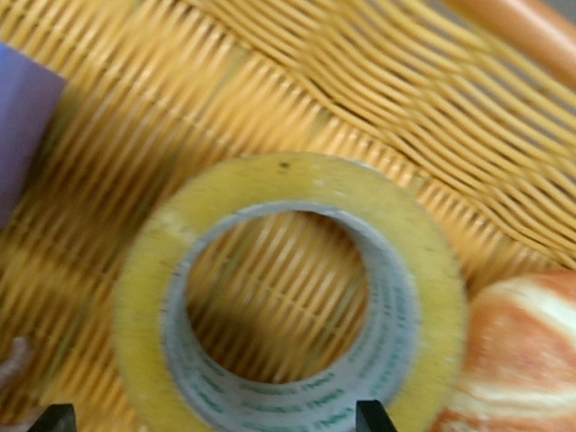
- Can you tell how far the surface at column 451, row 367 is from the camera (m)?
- 0.156 m.
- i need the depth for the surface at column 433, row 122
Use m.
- 0.173 m.
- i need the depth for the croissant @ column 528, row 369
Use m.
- 0.167 m.
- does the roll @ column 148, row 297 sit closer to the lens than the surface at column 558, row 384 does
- Yep.
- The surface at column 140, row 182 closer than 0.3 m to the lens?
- Yep.
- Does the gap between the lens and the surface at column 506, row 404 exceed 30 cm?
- Nope.
